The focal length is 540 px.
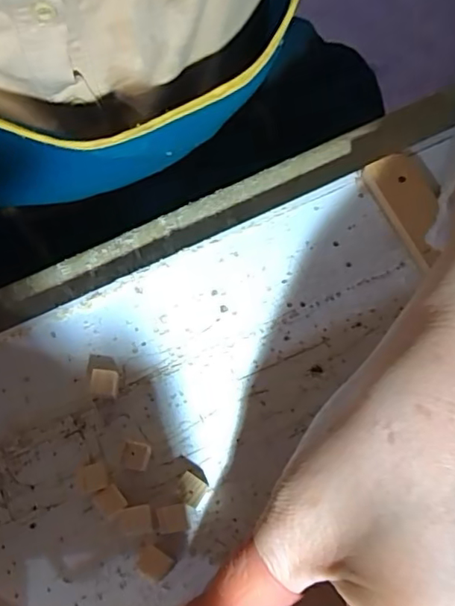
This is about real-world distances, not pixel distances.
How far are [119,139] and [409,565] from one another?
171mm

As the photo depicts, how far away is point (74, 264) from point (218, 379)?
0.317ft

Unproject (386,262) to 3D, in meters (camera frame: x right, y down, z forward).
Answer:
(0.066, -0.016, 0.238)

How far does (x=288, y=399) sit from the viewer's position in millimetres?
218

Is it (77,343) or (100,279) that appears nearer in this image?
(77,343)

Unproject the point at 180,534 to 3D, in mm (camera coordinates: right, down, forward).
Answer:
(-18, 89, 199)

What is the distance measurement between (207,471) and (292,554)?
0.06 metres

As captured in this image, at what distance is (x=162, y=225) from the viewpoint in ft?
0.88

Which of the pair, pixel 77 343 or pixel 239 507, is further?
pixel 77 343

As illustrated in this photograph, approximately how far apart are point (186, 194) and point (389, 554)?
388mm

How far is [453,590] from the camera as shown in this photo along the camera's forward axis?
118 millimetres

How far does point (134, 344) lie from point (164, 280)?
3.1 cm

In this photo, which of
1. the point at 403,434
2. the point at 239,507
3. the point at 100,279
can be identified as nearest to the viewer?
the point at 403,434

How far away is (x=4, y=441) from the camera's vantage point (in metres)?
0.21

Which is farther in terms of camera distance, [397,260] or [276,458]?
[397,260]

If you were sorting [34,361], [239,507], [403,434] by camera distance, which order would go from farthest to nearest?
[34,361], [239,507], [403,434]

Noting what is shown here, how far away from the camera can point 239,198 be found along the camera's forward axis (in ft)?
0.89

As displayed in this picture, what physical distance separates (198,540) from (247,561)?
0.137 feet

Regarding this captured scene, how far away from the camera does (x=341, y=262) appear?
239 mm

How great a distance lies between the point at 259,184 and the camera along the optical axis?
0.900 ft

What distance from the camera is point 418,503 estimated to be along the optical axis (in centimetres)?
12.9

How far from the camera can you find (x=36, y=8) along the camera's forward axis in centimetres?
20.9

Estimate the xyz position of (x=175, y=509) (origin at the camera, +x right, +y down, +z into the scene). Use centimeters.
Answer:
(-1.9, 7.7, 19.3)
